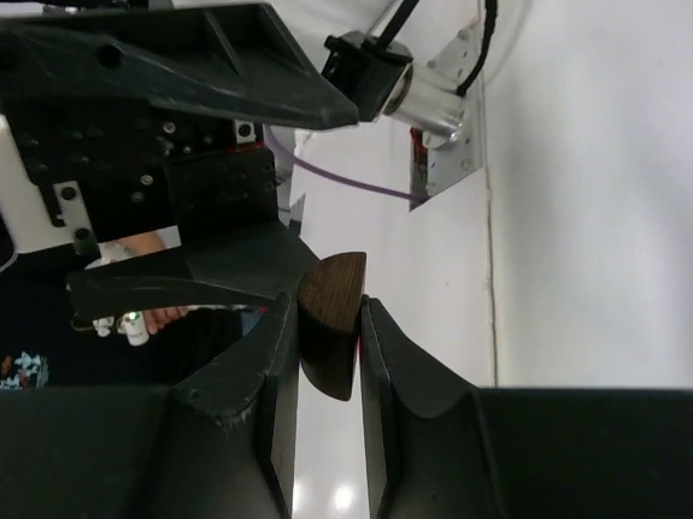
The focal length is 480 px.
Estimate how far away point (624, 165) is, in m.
0.336
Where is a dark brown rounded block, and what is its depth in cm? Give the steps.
Location: (332, 287)
Edges: (319, 389), (334, 255)
Size in the image = √((334 − 319)² + (389 − 255)²) = 135 px
True size ≈ 4.0 cm
Depth = focal length × true size ÷ size in the image = 480 × 4.0 ÷ 135 = 14.2 cm
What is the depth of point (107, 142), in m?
0.193
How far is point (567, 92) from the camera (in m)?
0.401
